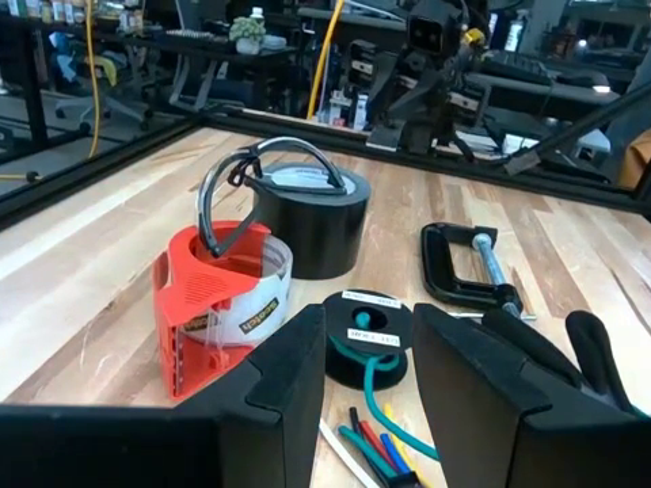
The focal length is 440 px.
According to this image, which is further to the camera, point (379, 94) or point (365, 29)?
point (365, 29)

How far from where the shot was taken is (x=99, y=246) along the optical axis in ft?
1.279

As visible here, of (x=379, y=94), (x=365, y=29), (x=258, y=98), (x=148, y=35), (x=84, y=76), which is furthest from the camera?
(x=84, y=76)

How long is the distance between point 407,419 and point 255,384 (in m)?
0.234

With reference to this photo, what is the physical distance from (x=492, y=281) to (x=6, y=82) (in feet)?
15.294

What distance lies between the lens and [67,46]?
3015 mm

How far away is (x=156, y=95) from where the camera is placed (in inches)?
125.06

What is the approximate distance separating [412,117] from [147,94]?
10.711 feet

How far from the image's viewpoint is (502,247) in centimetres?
50.9

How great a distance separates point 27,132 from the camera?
110.72 inches

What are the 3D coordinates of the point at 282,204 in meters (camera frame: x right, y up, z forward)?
(-0.035, 0.033, 0.360)

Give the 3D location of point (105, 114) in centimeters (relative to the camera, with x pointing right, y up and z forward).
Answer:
(-174.3, 102.3, 343.4)

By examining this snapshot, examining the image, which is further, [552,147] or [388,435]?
[552,147]

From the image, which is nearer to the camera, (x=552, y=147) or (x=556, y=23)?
(x=552, y=147)

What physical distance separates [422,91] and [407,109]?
2.6 cm

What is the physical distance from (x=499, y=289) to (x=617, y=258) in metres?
0.246

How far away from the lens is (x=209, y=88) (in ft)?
9.154

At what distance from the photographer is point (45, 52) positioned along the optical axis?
10.546 ft

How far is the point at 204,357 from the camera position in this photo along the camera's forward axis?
0.261m

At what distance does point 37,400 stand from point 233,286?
0.127 meters

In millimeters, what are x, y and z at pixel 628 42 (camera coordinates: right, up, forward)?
(2255, 1498, 3284)

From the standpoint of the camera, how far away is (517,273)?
461mm

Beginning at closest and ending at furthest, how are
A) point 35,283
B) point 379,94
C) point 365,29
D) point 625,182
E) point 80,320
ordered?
point 80,320 → point 35,283 → point 379,94 → point 365,29 → point 625,182
